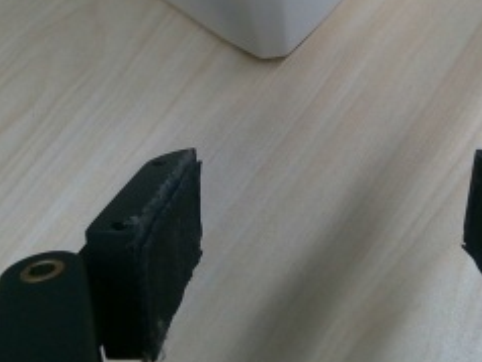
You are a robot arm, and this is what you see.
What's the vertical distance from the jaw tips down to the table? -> 52 millimeters.
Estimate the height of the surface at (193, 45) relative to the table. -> 0 millimeters.
